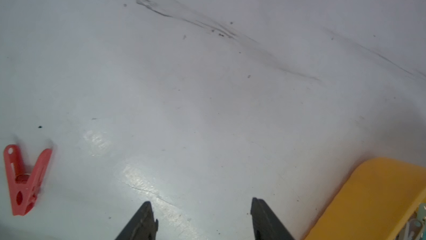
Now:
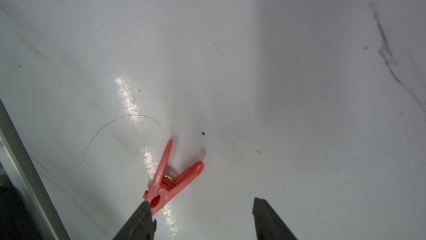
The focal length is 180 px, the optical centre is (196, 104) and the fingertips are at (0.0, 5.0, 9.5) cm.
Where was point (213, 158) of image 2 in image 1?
[59, 142]
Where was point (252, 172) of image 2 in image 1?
[98, 136]
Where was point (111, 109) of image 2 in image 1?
out of view
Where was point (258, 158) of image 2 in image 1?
[96, 123]
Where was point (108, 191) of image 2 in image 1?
out of view
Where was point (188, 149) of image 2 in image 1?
[35, 145]
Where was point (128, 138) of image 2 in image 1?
out of view
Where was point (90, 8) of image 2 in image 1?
out of view
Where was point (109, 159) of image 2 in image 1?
out of view
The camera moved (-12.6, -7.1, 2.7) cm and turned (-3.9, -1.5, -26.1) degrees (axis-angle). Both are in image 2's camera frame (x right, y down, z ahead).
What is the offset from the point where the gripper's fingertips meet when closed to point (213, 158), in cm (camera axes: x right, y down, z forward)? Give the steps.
Match in image 1: (59, 142)
Lens distortion: small
With the camera's turn undone = (59, 142) rotated by (3.9, 1.5, 26.1) degrees = (66, 68)
Shift in x = 66 - 213 = -147 px
Pixels from centre = 66 - 196 = -130 px
Depth = (focal length · move right - pixels from centre · move ahead) / shift = (180 · (-12.6) - (-130) · 2.7) / (-147) = (-2268 - (-351)) / (-147) = -1917 / (-147) = 13.0 cm
Right of the camera ≈ 1.2 cm
Down from the camera ≈ 3.7 cm
From the fingertips = (right, down, depth) - fingertips = (1.2, 3.7, 13.0) - (0.0, 5.0, 9.5) = (1.2, -1.3, 3.5) cm
If I closed now, would that point be between the fingertips? no
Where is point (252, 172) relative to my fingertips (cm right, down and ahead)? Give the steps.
Match in image 1: (98, 136)
Lens distortion: small
With the camera's turn undone = (98, 136) rotated by (3.9, 1.5, 26.1) degrees = (103, 79)
Shift in x = 103 - 252 = -149 px
Pixels from centre = 103 - 196 = -93 px
Depth = (focal length · move right - pixels from centre · move ahead) / shift = (180 · (-12.6) - (-93) · 2.7) / (-149) = (-2268 - (-251.1)) / (-149) = -2016.9 / (-149) = 13.5 cm
Right of the camera ≈ 4.2 cm
Down from the camera ≈ 4.8 cm
From the fingertips = (right, down, depth) - fingertips = (4.2, 4.8, 13.5) - (0.0, 5.0, 9.5) = (4.2, -0.2, 4.0) cm
If I closed now, would that point be between the fingertips? no
